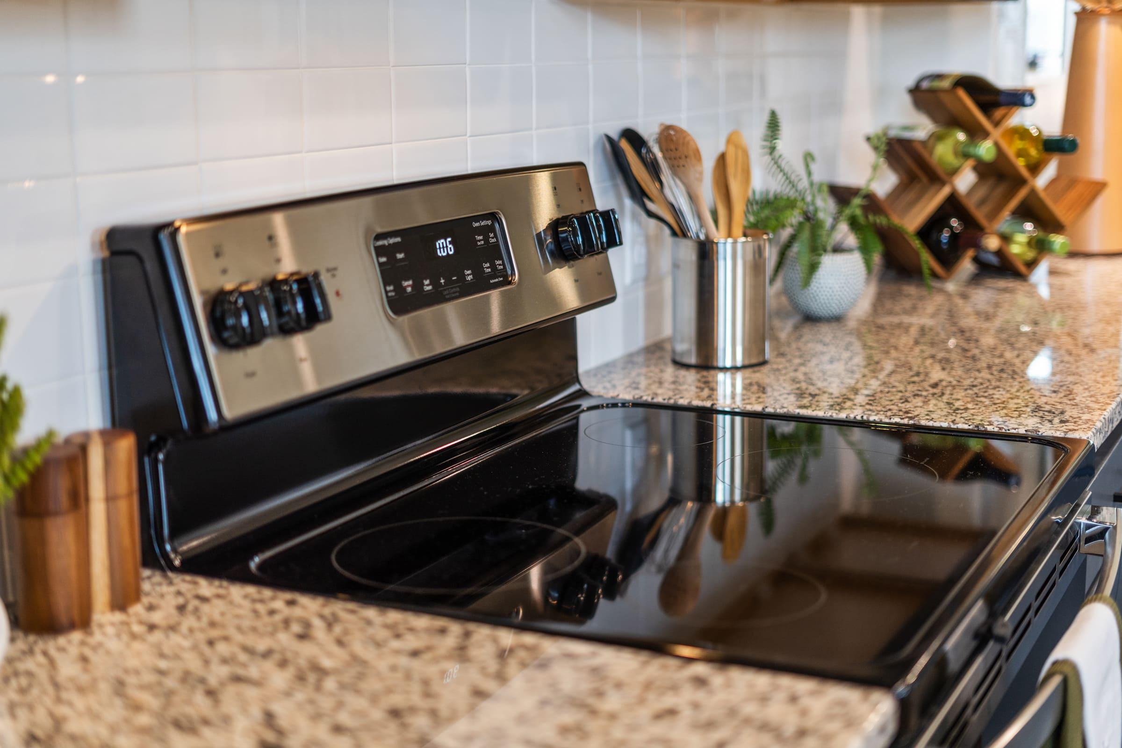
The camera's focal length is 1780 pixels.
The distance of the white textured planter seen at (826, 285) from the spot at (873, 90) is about 0.7 metres.
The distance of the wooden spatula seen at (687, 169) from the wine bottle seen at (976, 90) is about 0.9 metres.
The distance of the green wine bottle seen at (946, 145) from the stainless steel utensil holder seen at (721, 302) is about 0.8 metres.
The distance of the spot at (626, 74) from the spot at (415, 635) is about 1.1 metres.
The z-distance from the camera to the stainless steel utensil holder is 2.5 metres.
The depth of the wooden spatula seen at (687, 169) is 2.5 metres.
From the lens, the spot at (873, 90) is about 3.4 metres away.
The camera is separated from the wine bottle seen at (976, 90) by 3.1 metres.
